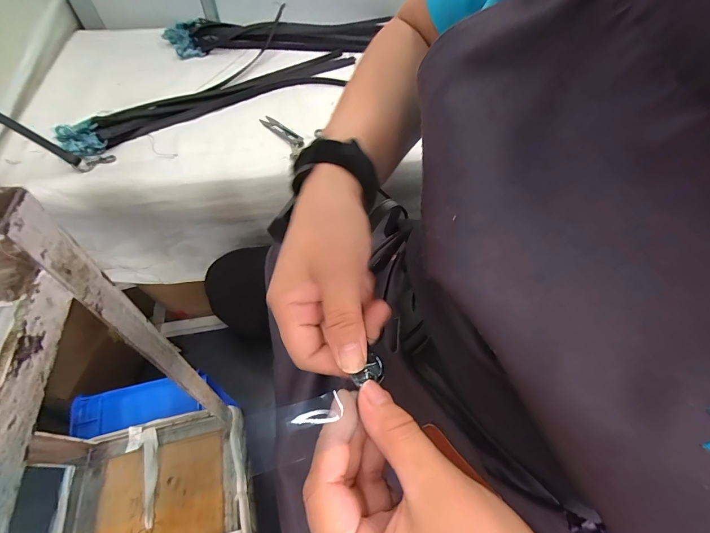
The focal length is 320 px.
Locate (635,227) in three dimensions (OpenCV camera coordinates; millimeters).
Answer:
(101, -14, 117)

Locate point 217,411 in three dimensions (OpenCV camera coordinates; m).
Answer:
(-0.190, 0.199, 0.443)

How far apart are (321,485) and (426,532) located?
1.75 inches

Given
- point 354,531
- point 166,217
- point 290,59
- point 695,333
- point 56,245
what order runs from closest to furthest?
1. point 695,333
2. point 354,531
3. point 56,245
4. point 166,217
5. point 290,59

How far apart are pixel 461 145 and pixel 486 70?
0.039 meters

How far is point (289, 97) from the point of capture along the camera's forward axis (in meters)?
0.640

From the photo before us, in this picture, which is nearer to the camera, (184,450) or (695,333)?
(695,333)

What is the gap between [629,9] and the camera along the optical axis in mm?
127

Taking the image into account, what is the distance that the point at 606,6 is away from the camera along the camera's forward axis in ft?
0.434

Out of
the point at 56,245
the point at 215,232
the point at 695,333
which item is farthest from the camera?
the point at 215,232

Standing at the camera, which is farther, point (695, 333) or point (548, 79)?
point (548, 79)

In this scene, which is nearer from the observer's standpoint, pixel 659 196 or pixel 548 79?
pixel 659 196

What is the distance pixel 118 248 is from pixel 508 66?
635 millimetres

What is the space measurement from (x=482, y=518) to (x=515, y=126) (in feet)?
0.542

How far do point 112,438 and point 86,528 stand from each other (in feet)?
0.369

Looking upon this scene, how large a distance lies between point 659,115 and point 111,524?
722 mm

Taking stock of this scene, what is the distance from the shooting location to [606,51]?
5.20 inches

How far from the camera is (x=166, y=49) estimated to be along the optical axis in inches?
28.21

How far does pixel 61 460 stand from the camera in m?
0.451

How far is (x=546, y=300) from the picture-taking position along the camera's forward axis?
0.121m

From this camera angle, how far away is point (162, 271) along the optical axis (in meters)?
0.637

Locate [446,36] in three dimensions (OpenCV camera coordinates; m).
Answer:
(0.050, -0.126, 0.177)

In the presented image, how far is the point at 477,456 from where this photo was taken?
0.247 meters
